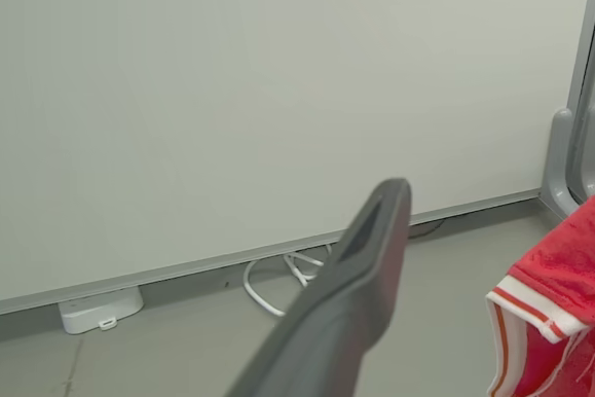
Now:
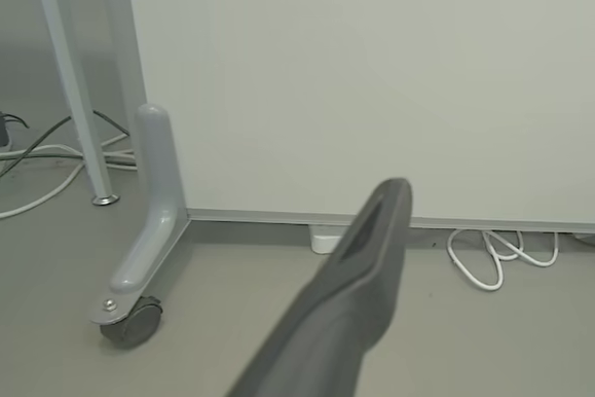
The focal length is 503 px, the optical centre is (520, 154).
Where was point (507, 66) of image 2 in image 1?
[251, 71]
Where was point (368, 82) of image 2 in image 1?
[73, 121]
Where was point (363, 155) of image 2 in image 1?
[96, 207]
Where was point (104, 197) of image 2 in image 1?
out of view
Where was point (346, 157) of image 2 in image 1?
[74, 214]
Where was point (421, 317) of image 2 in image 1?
[218, 371]
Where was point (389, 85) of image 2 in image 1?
[104, 119]
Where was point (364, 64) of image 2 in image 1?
[60, 100]
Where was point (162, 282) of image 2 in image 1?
out of view
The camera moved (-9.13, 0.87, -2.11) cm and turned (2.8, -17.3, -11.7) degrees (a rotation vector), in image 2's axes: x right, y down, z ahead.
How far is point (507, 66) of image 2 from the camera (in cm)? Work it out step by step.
Same point in image 1: (251, 71)
Lens distortion: small
With the camera's turn undone = (251, 71) rotated by (-2.8, 17.3, 11.7) degrees = (441, 70)
Shift in x = 441 − 507 = -66 px
Pixels from centre = 441 − 520 = -79 px
Depth = (focal length × move right − pixels from centre × move ahead) / shift = (503 × (-9.13) − (-79) × (-2.11)) / (-66) = (-4592.39 − 166.69) / (-66) = -4759.08 / (-66) = 72.1 cm
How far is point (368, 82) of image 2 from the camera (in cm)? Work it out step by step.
Same point in image 1: (73, 121)
Lens distortion: too large to triangulate
Depth ≈ 69.1 cm
